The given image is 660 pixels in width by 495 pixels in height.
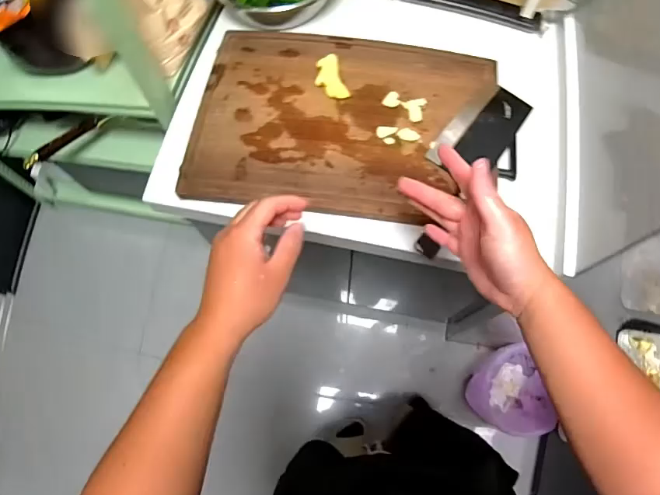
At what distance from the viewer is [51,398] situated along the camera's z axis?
120.9 cm

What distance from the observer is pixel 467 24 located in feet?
2.402

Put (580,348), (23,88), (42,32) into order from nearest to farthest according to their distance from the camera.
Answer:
(580,348) < (42,32) < (23,88)

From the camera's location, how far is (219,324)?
14.09 inches

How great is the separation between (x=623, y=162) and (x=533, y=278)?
440 mm

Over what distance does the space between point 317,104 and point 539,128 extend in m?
0.330

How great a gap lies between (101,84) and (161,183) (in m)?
0.264

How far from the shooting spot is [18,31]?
0.615 m

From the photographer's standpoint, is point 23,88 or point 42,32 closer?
point 42,32

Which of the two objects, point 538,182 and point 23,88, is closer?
point 538,182

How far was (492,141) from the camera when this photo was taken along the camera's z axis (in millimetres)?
644

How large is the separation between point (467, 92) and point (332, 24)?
0.809 ft

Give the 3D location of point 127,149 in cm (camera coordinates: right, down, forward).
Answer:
(-46.3, -22.5, 100.5)

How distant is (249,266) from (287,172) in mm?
286

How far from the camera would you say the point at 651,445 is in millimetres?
262

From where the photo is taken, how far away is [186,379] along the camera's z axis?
0.339m

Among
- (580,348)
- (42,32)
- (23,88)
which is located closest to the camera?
(580,348)

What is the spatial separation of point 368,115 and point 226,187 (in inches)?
8.64

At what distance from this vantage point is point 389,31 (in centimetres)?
71.4

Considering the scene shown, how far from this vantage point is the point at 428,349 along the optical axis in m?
1.330

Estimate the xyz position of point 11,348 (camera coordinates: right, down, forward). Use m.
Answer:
(-0.987, 0.280, 1.206)

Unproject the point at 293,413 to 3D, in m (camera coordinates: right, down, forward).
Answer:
(-0.099, 0.420, 1.169)
